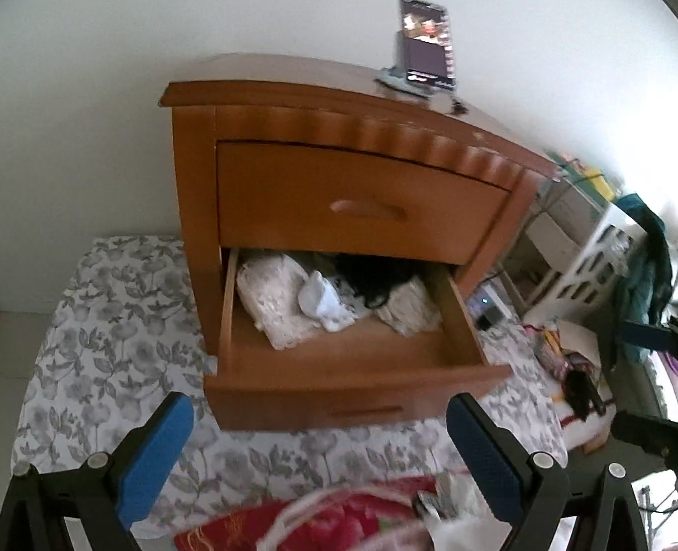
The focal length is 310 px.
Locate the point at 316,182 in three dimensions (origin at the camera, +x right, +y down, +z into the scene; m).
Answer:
(-0.024, -0.106, 0.341)

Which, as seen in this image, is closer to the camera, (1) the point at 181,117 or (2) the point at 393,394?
(1) the point at 181,117

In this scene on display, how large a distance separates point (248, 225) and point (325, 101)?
183mm

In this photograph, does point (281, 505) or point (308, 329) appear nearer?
point (281, 505)

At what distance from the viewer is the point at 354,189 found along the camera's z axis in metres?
0.356

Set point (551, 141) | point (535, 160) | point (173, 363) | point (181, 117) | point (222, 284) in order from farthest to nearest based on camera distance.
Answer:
1. point (551, 141)
2. point (173, 363)
3. point (222, 284)
4. point (535, 160)
5. point (181, 117)

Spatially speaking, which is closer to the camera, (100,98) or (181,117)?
(181,117)

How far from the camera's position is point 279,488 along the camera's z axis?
40.9 centimetres

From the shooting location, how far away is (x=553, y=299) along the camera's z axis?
765 mm

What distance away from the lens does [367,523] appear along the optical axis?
0.227m

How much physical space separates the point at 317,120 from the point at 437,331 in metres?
0.378

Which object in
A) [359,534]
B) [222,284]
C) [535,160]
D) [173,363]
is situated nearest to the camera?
[359,534]

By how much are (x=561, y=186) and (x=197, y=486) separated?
3.488ft

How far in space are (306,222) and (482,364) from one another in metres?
0.312

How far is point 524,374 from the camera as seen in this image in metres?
0.688

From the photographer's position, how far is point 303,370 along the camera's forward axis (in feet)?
1.299

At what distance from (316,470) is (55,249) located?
1.041 m

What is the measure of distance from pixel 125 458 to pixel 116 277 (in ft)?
2.459

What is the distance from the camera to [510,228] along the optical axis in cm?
42.4

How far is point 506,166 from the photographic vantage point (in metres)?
0.345

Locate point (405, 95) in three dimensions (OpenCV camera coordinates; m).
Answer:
(0.080, -0.213, 0.314)

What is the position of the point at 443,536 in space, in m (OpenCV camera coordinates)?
(0.101, 0.231, 0.193)

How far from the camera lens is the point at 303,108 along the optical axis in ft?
0.888
